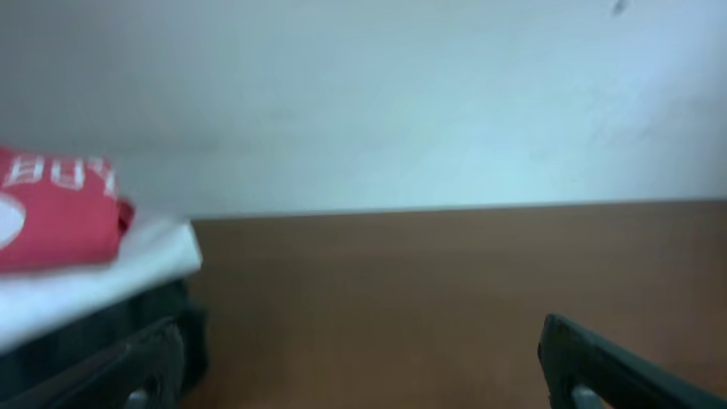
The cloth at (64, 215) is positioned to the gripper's left.
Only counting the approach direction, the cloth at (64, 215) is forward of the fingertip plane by 122mm.
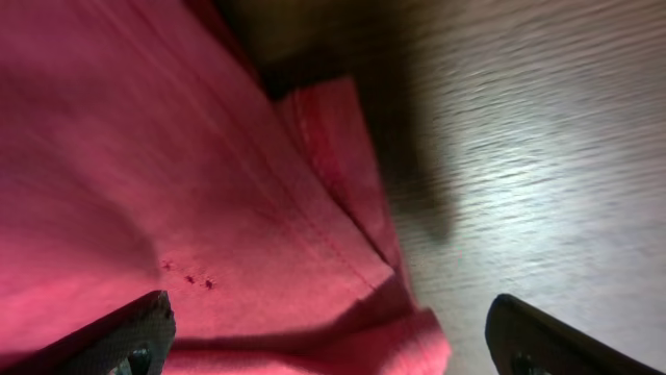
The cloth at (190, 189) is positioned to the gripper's left.
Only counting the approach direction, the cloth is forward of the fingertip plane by 11mm.
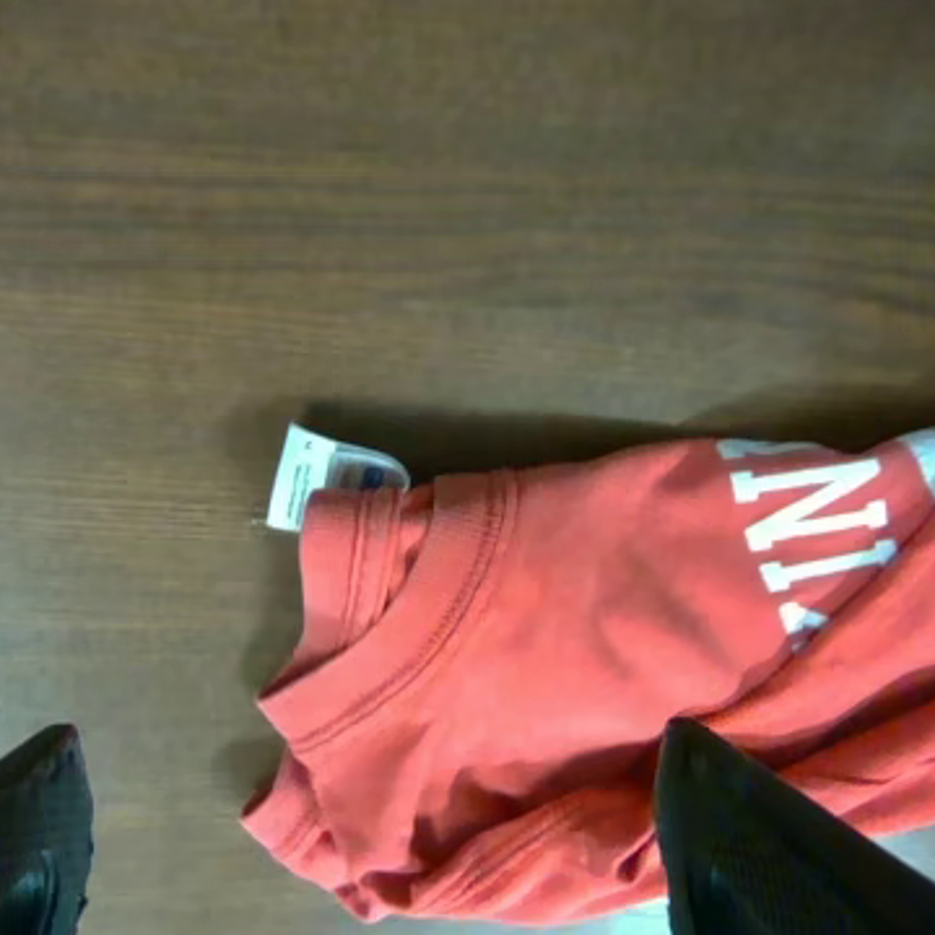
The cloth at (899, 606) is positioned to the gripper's right.
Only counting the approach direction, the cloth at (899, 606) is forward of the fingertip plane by 131mm.
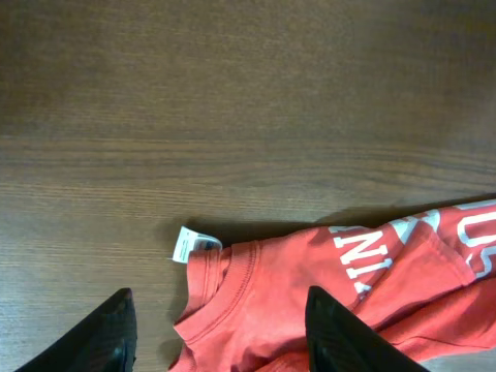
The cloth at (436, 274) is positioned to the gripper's right.
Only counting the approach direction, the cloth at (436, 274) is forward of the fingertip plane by 156mm.
